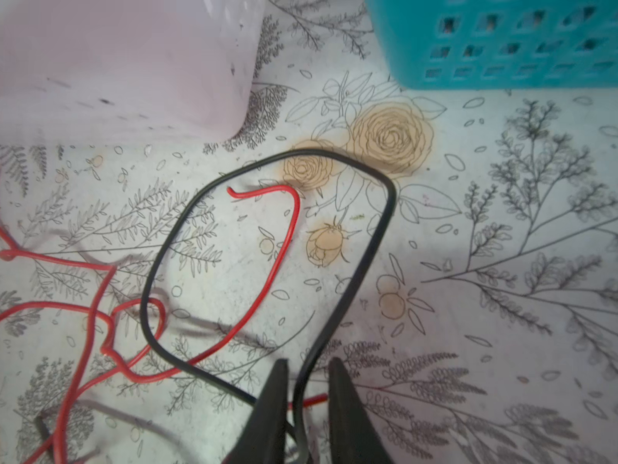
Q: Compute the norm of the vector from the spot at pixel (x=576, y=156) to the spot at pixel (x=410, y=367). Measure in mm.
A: approximately 104 millimeters
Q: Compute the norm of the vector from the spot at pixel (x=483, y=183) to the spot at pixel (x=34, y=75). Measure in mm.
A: approximately 159 millimeters
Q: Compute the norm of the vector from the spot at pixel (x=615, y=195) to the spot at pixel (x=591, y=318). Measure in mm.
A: approximately 45 millimeters
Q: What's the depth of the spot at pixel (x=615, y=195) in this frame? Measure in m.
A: approximately 0.099 meters
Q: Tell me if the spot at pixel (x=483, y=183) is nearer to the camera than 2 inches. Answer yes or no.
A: no
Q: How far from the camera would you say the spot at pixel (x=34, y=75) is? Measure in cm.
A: approximately 7.1 centimeters
